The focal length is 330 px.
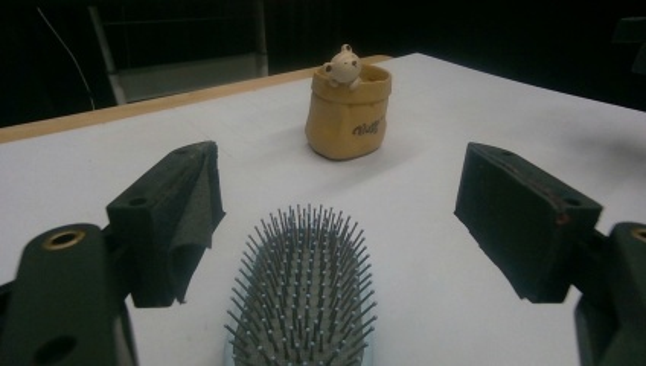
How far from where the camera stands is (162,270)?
0.079m

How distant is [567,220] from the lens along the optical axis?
0.073 m

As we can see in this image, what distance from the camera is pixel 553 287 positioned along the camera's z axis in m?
0.080

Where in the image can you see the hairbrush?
(305, 290)

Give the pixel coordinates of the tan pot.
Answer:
(349, 113)

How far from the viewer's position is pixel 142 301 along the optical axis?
0.267 ft

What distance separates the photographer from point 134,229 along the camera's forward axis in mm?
74
